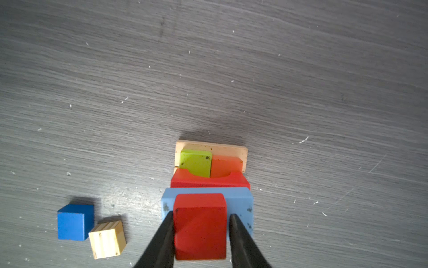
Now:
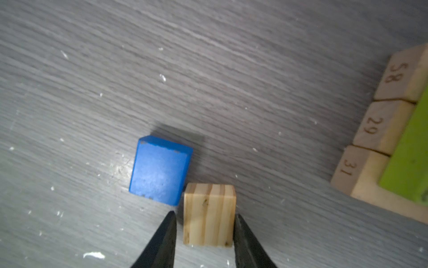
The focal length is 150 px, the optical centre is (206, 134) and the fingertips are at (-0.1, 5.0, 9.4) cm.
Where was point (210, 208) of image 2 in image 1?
[103, 237]
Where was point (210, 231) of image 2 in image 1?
[106, 248]
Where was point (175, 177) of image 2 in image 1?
[80, 227]
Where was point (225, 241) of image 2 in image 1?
[115, 252]
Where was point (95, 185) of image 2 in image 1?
[45, 237]
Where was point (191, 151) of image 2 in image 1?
[92, 207]
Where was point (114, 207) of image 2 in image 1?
[58, 247]
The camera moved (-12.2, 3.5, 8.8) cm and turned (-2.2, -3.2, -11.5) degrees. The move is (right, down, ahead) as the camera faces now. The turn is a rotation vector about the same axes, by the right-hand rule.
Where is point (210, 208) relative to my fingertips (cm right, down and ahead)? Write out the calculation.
In image 1: (103, 237)
Lens distortion: small
Without the rotation = (103, 237) rotated by (2.2, 3.2, 11.5) degrees = (100, 205)
Shift in x = 100 - 210 = -110 px
Pixels from centre = 100 - 206 = -106 px
Depth = (focal length * move right - pixels from centre * move ahead) / shift = (150 * (-12.2) - (-106) * 8.8) / (-110) = (-1830 - (-932.8)) / (-110) = -897.2 / (-110) = 8.2 cm
Right of the camera ≈ 0.2 cm
Down from the camera ≈ 3.8 cm
From the fingertips = (right, down, depth) - fingertips = (0.2, 3.8, 8.2) - (-0.1, 5.0, 9.4) = (0.3, -1.2, -1.2) cm
Is that point where the fingertips would close? maybe
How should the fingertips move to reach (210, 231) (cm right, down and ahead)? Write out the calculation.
In image 1: (106, 248)
Lens distortion: small
Without the rotation = (106, 248) rotated by (2.2, 3.2, 11.5) degrees = (101, 215)
Shift in x = 101 - 210 = -109 px
Pixels from centre = 101 - 206 = -105 px
Depth = (focal length * move right - pixels from centre * move ahead) / shift = (150 * (-12.2) - (-105) * 8.8) / (-109) = (-1830 - (-924)) / (-109) = -906 / (-109) = 8.3 cm
Right of the camera ≈ 0.2 cm
Down from the camera ≈ 5.0 cm
From the fingertips = (right, down, depth) - fingertips = (0.2, 5.0, 8.3) - (-0.1, 5.0, 9.4) = (0.3, 0.0, -1.1) cm
Is that point where the fingertips would close? yes
